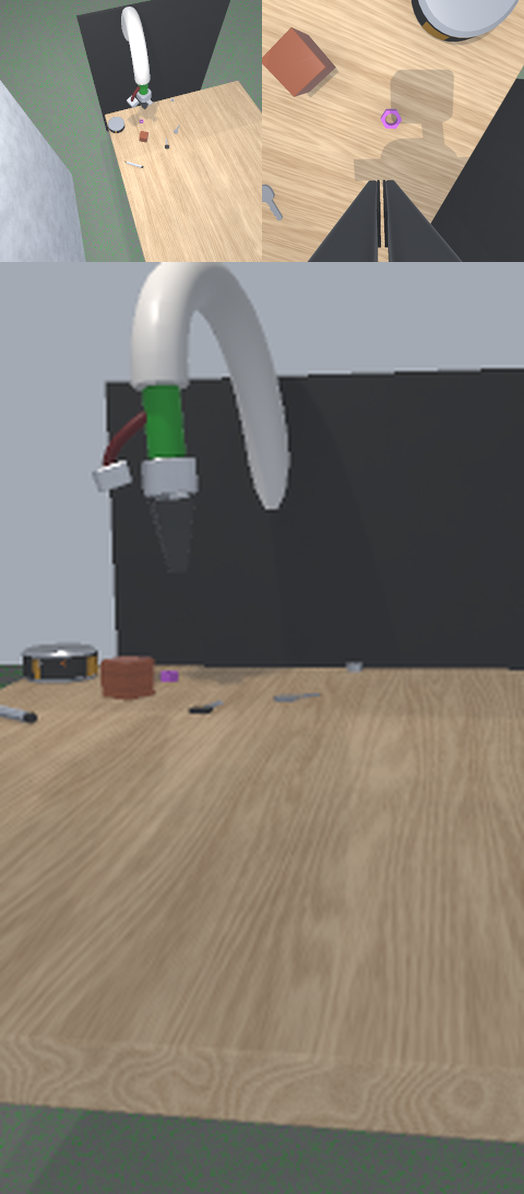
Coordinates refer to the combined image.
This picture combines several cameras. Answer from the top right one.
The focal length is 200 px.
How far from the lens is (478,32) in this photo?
16.5cm

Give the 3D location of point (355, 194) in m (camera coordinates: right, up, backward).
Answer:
(-0.047, -0.079, -0.244)

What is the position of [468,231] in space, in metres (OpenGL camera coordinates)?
(0.239, -0.318, -0.646)

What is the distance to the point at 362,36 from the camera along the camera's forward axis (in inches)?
7.52

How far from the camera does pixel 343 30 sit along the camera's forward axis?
188 millimetres

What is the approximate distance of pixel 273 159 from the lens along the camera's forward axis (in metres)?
0.22

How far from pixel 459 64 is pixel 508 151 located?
51.2 centimetres

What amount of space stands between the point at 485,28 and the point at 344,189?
219mm

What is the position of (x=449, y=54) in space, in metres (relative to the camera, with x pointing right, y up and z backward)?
(0.056, 0.076, -0.201)

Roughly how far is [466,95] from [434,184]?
0.362ft

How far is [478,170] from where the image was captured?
0.71 m

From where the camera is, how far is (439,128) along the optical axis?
0.22 meters

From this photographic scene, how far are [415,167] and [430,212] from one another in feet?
0.22

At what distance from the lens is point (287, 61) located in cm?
15.8

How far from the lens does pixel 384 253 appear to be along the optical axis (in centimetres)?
27.5

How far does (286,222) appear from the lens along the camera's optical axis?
252mm

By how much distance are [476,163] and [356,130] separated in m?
0.63

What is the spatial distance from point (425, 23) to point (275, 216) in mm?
283
